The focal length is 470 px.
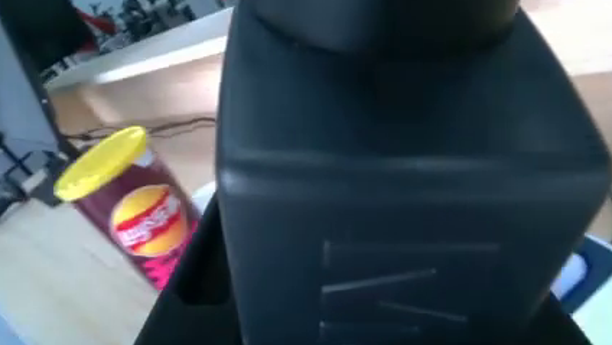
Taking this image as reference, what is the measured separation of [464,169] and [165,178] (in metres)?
0.296

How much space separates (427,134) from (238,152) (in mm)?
19

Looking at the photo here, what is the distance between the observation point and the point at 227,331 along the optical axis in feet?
0.249

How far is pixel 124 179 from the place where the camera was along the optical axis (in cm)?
29.7

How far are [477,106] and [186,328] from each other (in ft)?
0.185

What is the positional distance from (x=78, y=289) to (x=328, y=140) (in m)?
0.631

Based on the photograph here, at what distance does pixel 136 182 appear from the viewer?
301 millimetres

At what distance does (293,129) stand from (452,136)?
0.64 inches

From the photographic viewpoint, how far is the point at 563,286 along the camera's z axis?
0.257 meters

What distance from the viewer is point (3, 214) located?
40.30 inches

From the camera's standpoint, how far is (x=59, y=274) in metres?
0.649

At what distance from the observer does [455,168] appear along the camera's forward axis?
0.152ft

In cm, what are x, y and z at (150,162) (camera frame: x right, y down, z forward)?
(-10.2, -0.7, 31.0)

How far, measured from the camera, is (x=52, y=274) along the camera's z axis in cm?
66.3

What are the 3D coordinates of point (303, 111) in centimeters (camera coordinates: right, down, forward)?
(0.0, -0.6, 4.9)

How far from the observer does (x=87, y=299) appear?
1.831ft

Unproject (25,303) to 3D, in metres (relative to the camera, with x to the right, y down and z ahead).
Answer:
(-0.378, 0.177, 0.627)
